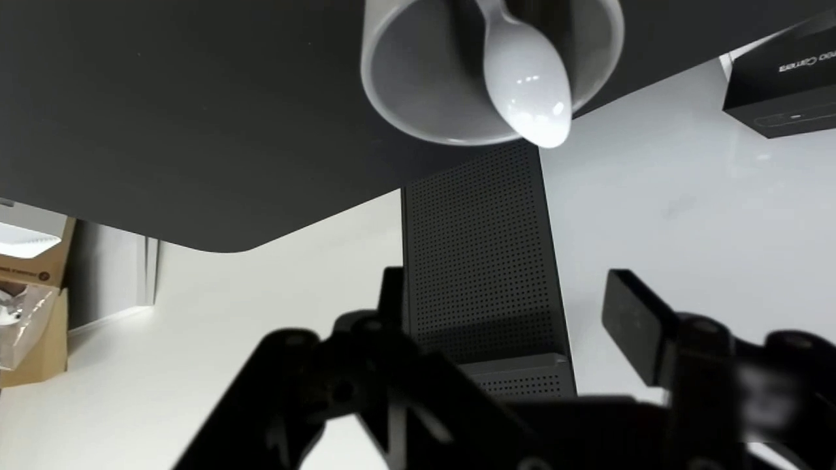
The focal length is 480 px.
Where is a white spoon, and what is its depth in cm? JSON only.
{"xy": [526, 79], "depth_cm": 15.9}
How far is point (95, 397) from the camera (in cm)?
164.4
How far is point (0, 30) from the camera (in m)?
0.29
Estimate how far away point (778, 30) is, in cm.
32.0
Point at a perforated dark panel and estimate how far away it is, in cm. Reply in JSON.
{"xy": [483, 254], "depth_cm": 88.3}
